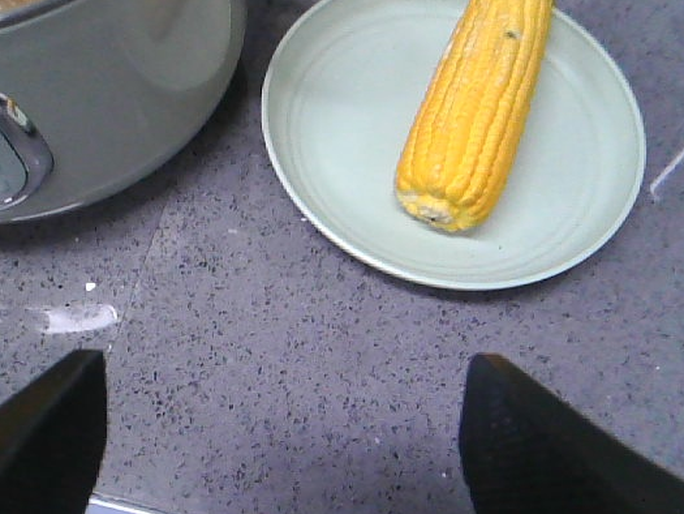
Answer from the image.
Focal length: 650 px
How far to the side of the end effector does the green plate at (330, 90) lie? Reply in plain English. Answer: The left/right gap between the gripper fingers and the green plate at (330, 90) measures 1.0 inches right.
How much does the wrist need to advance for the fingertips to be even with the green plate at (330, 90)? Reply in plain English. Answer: Measured along the approach axis, the fingertips are short of the green plate at (330, 90) by 10.4 inches.
